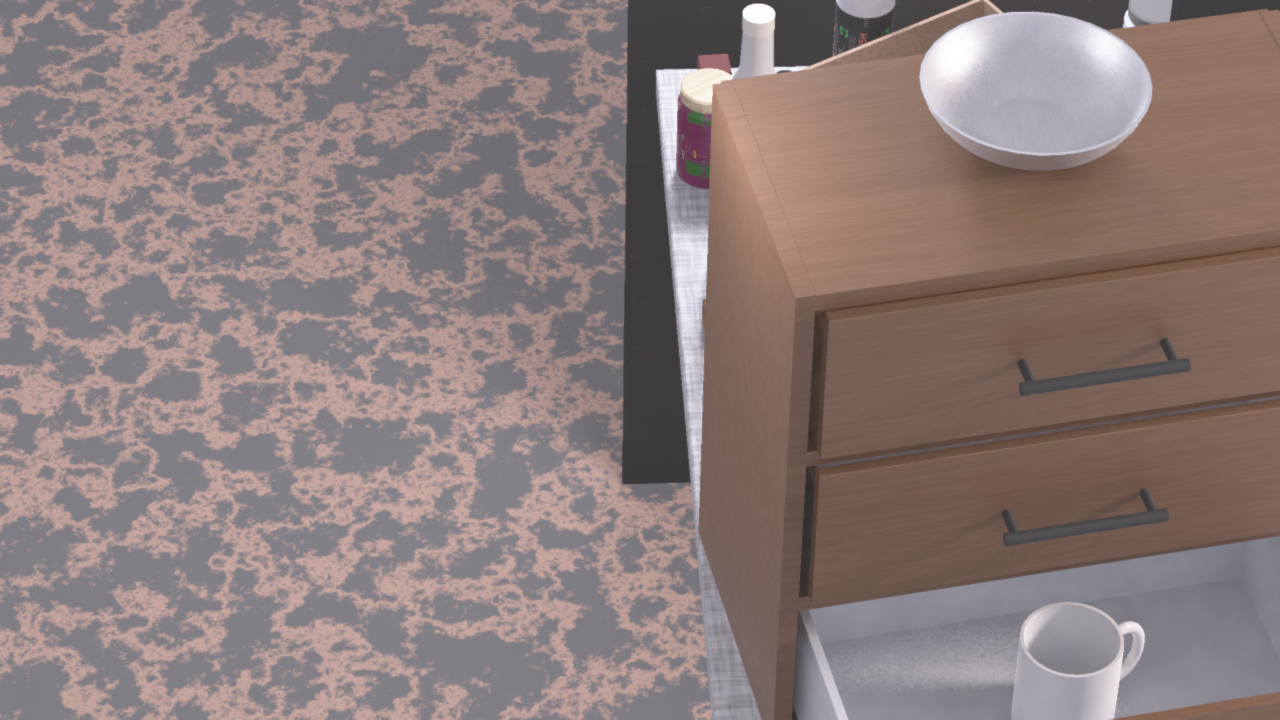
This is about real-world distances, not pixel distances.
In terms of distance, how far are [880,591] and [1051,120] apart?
1.362 ft

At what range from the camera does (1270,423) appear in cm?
318.3

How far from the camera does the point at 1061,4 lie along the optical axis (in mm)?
4429

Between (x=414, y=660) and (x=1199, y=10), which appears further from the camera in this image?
(x=414, y=660)

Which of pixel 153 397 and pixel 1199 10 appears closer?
pixel 1199 10

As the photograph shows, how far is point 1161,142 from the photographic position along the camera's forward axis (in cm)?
313.2

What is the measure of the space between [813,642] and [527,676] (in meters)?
1.455

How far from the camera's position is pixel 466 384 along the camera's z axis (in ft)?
16.542

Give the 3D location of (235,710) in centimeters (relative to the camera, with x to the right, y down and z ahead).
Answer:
(-48.2, 41.8, 461.3)

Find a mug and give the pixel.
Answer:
(1071, 663)

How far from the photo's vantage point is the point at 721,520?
134.33 inches

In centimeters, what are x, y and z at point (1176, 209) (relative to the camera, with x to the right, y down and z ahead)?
(42.6, -11.9, 307.0)

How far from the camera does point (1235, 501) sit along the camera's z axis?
3237mm

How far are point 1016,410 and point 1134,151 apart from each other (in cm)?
23.1

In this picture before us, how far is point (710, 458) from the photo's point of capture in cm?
342.1

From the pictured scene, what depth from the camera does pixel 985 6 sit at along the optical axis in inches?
154.82

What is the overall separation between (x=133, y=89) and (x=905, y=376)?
2.640m
